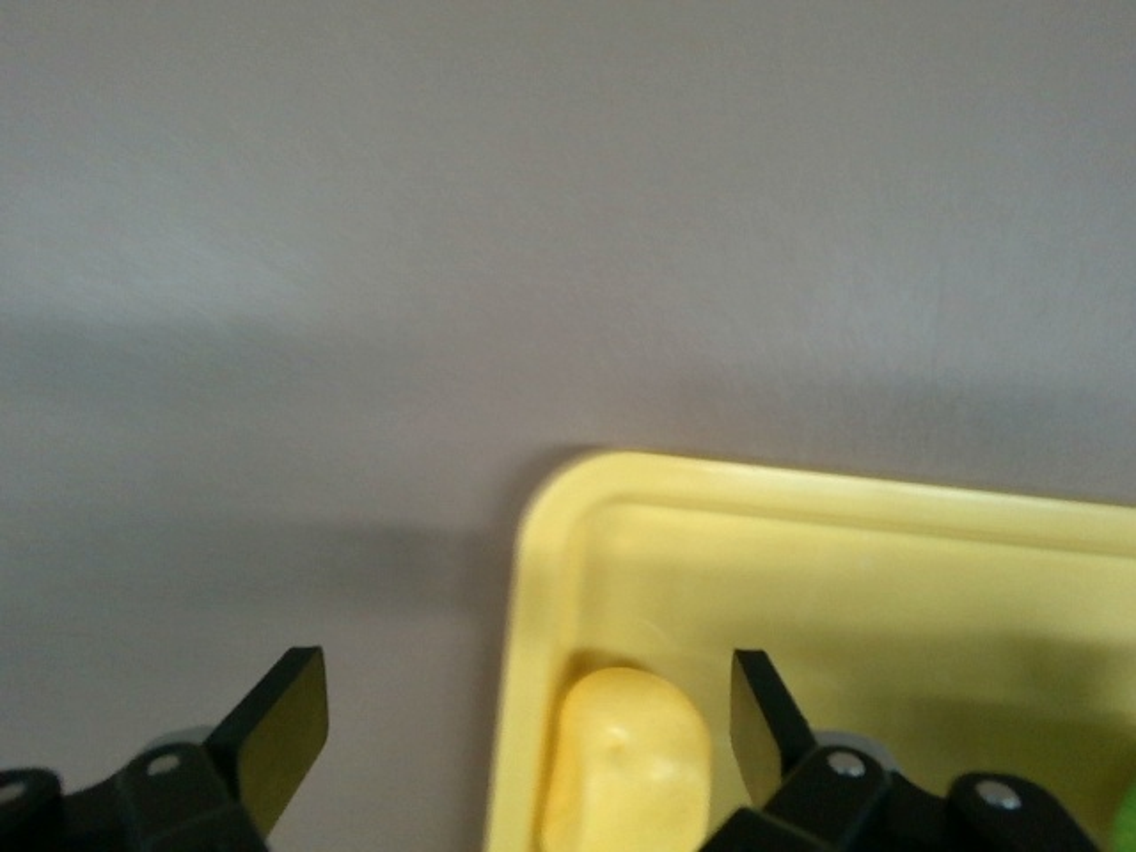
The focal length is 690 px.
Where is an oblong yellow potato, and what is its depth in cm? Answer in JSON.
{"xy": [629, 785], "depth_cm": 23.8}
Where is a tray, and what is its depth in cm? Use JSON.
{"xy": [952, 625], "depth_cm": 26.6}
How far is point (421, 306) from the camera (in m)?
0.254
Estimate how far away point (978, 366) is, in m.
0.256
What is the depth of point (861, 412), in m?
0.258
